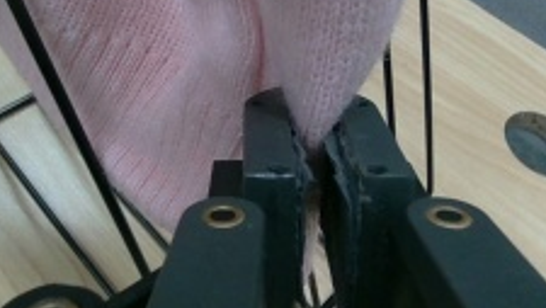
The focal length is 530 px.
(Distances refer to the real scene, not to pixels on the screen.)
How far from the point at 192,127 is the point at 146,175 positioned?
31mm

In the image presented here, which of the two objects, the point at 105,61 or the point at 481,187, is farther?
the point at 481,187

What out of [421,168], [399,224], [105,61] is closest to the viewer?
[399,224]

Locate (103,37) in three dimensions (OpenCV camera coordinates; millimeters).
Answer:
(-48, -33, 146)

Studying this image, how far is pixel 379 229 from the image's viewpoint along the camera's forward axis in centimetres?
7.9

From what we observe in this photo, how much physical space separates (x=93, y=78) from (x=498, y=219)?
237 mm

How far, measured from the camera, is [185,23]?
13.4cm

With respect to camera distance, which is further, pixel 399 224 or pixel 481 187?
pixel 481 187

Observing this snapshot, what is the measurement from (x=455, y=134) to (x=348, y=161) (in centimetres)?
26.3

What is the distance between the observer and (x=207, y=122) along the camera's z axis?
0.457 ft

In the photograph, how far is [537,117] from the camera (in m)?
0.348

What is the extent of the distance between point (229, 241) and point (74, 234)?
0.695 feet

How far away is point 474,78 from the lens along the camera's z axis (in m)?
0.357

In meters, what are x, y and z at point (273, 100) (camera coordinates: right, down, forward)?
(0.000, -0.011, 0.108)

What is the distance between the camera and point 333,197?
0.290ft

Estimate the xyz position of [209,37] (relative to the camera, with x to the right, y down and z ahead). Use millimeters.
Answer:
(-15, -27, 120)

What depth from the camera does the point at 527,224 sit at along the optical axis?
11.88 inches

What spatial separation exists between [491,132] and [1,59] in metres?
0.301

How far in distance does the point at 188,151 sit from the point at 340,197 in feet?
0.258

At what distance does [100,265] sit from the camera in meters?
0.251

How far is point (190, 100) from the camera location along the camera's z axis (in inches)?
5.56

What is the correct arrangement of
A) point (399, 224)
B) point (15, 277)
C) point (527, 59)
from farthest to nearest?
point (527, 59), point (15, 277), point (399, 224)
